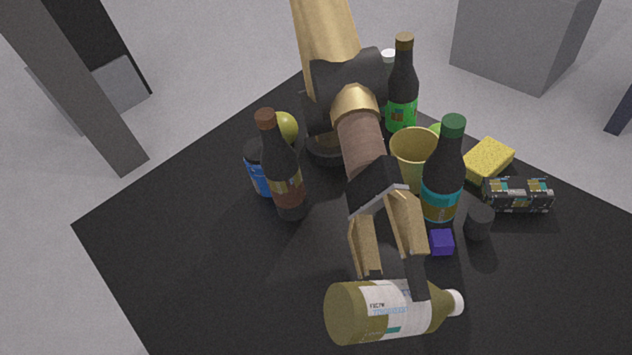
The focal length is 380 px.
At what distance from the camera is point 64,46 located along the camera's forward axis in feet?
4.924

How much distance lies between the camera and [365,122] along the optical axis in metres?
0.488

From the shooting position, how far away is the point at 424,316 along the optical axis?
390 mm

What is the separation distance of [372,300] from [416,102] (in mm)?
438

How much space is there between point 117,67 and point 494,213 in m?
2.249

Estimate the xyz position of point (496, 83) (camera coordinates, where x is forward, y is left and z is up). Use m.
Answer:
(2.062, -0.987, 0.514)

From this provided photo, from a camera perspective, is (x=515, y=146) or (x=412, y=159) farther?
(x=515, y=146)

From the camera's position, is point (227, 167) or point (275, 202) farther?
point (227, 167)

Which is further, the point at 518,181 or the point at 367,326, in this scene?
the point at 518,181

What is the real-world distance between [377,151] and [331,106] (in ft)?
0.323

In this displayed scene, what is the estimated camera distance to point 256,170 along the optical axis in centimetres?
66.8

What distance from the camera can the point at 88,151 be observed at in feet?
7.062

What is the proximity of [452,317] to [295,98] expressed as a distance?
59.8 cm

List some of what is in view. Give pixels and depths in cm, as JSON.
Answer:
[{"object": "cube", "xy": [441, 241], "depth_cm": 59.1}, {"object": "bottle", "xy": [281, 168], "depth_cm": 58.3}, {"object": "cylinder", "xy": [478, 221], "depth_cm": 58.1}]

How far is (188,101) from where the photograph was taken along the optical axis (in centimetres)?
232.9

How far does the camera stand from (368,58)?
1.686 ft

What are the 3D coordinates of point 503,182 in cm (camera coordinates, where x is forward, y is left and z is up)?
(63.4, -31.4, -0.9)

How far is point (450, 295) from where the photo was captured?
1.439 ft
